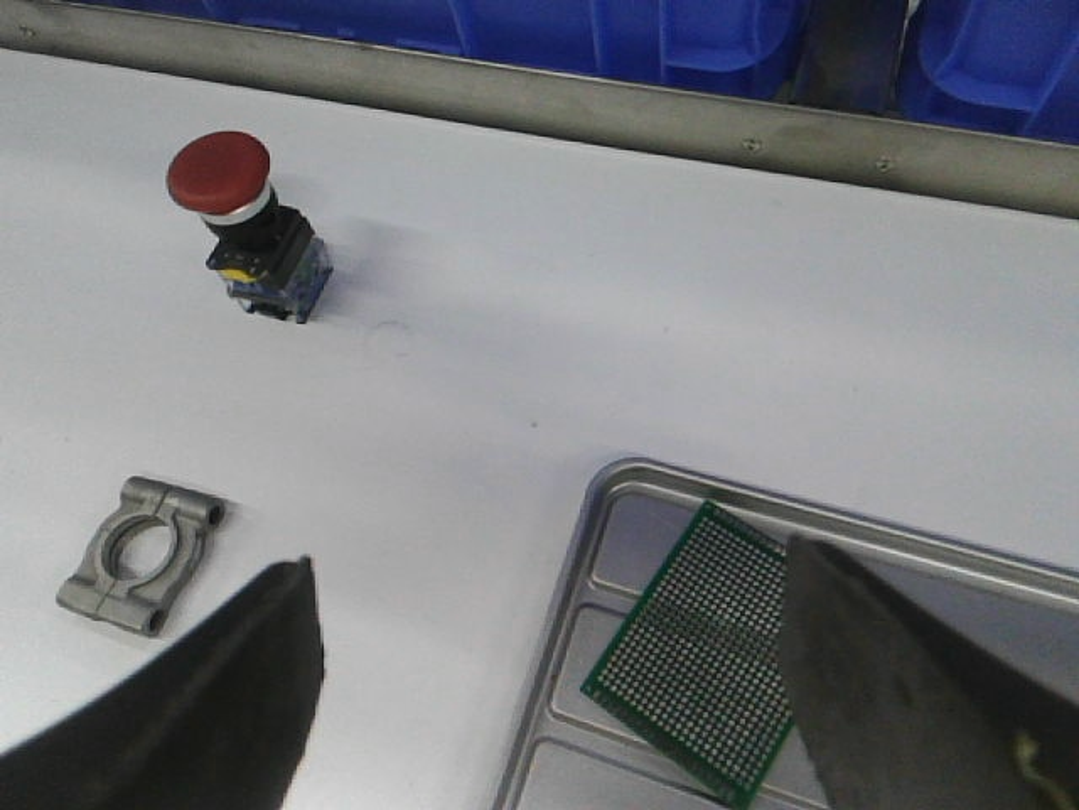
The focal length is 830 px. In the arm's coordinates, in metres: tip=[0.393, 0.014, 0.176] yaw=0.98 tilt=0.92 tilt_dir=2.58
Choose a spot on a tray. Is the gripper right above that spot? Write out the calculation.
Tray: at (575, 758)
Spot straight below the gripper: (574, 776)
Error right in the image ≈ 0.000 m
Error up in the image ≈ 0.005 m
Image right, in the arm's axes = (cos(yaw), sin(yaw)) = (cos(0.98), sin(0.98)) = (0.557, 0.830)
Image up, in the arm's axes = (-sin(yaw), cos(yaw)) = (-0.830, 0.557)
Move = error right * image right + error up * image up = 0.000 * (0.557, 0.830) + 0.005 * (-0.830, 0.557) = (-0.004, 0.003) m
Goal = tip + move = (0.393, 0.014) + (-0.004, 0.003) = (0.389, 0.017) m
Length of the move = sqrt((-0.004)^2 + 0.003^2) = 0.005 m
Lined up (within 0.02 m)? 0.005 < 0.02, so yes
